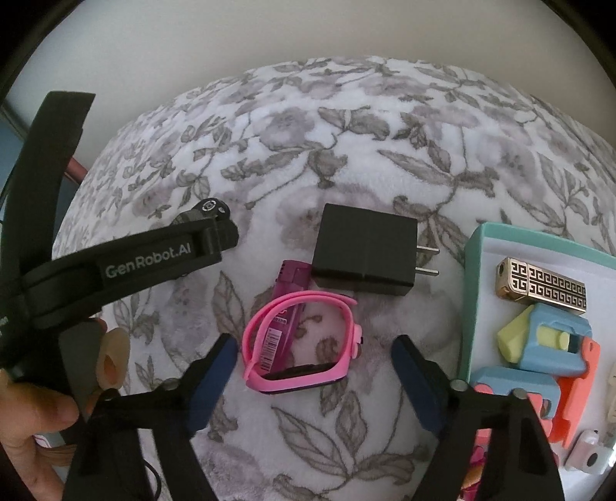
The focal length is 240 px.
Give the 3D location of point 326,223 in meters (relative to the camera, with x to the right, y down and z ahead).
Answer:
(0.007, -0.025, 0.120)

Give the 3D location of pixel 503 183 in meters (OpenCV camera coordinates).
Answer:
(0.146, -0.068, 0.128)

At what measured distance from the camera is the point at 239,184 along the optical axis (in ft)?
0.610

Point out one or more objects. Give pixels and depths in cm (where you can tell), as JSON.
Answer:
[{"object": "gold lighter", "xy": [543, 285]}, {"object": "purple lighter", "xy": [289, 305], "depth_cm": 11.8}, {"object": "black plug charger", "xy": [364, 254], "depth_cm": 11.3}, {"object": "teal tray", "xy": [472, 278], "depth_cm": 10.1}, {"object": "pink watch", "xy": [304, 347], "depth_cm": 13.2}]

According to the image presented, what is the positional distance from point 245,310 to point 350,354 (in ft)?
0.242

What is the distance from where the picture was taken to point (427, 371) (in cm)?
7.7

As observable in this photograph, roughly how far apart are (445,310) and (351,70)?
0.966ft

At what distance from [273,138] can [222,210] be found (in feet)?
0.291

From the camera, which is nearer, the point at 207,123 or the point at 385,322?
the point at 385,322

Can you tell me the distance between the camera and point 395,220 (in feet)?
0.377

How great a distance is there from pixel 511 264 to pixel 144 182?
387mm

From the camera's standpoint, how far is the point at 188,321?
15.7cm

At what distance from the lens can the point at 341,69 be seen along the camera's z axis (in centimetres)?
22.3

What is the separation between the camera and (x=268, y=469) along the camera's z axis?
11.0 cm

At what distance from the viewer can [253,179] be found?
0.601 ft

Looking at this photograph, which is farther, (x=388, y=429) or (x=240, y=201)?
(x=240, y=201)

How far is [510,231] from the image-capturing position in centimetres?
9.3

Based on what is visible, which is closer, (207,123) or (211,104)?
(207,123)
